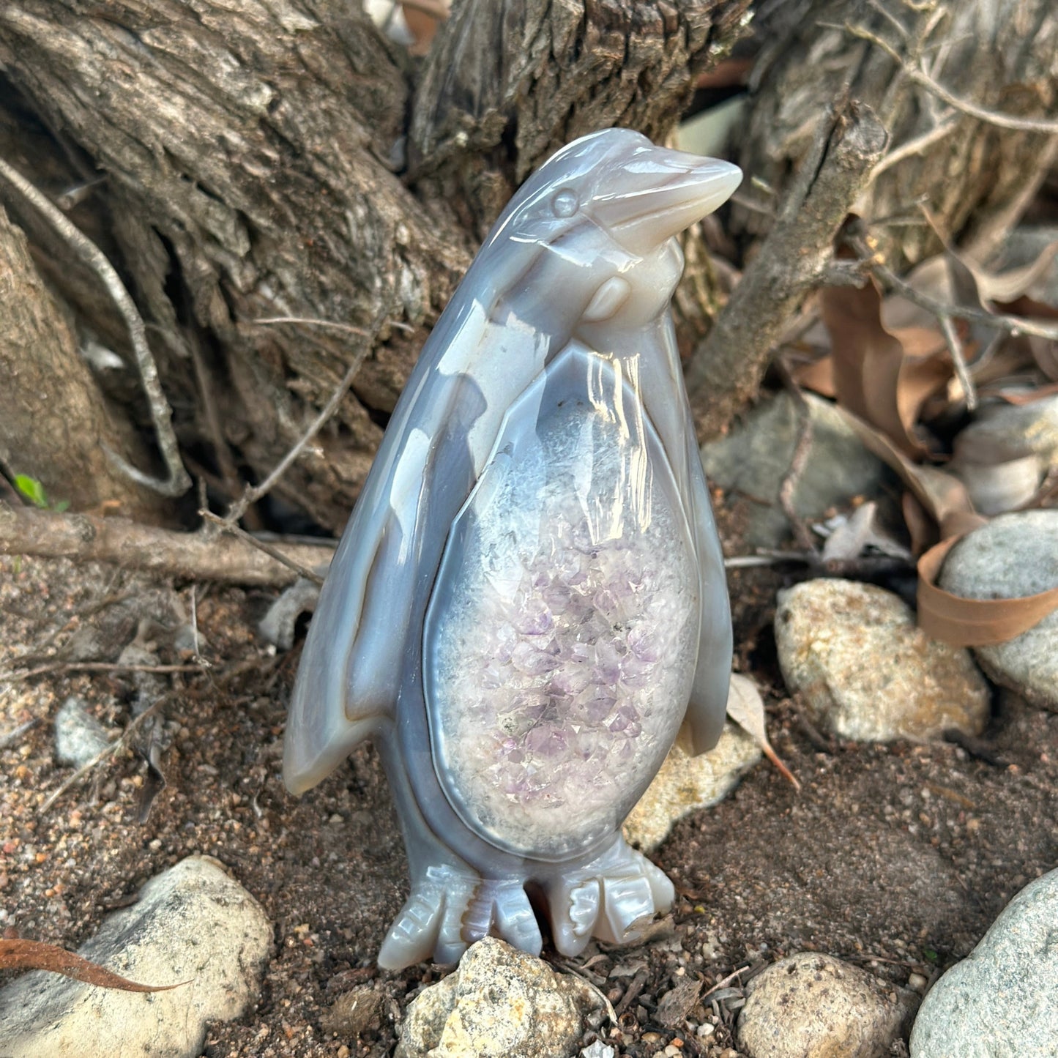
the gray rock at (873, 665) camera depth: 13.8 inches.
point-to-point distance the gray rock at (873, 665)–the spot at pixel (646, 293): 4.8 inches.
the spot at pixel (117, 801) to the spot at pixel (506, 107) dist: 6.6 inches.
the spot at pixel (809, 354)–the penguin figurine at (531, 567) distance: 7.5 inches.
range to the penguin figurine at (531, 567): 10.8 inches.
range to the spot at pixel (809, 354): 17.2 inches.
